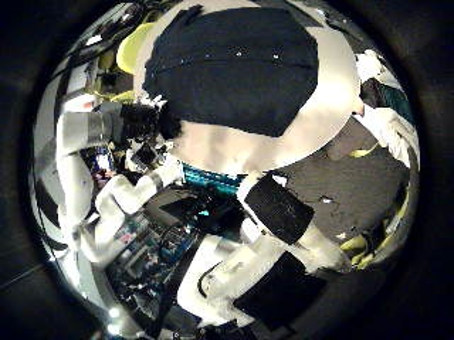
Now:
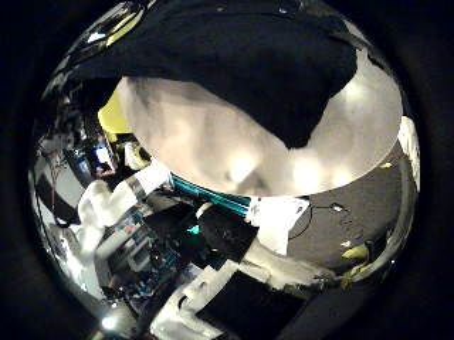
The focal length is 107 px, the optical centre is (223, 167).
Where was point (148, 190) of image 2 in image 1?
[165, 183]
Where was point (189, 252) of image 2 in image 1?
[205, 226]
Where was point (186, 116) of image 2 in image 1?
[207, 126]
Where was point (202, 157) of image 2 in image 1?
[216, 151]
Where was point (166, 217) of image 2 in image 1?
[180, 206]
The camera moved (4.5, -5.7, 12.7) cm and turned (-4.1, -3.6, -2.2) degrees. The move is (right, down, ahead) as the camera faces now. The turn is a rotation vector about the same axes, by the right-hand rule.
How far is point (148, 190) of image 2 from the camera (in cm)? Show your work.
Same point in image 1: (165, 183)
Lens distortion: too large to triangulate
Estimated depth ≈ 34.6 cm
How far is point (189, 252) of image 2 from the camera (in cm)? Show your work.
Same point in image 1: (205, 226)
Lens distortion: too large to triangulate
Estimated depth ≈ 24.3 cm
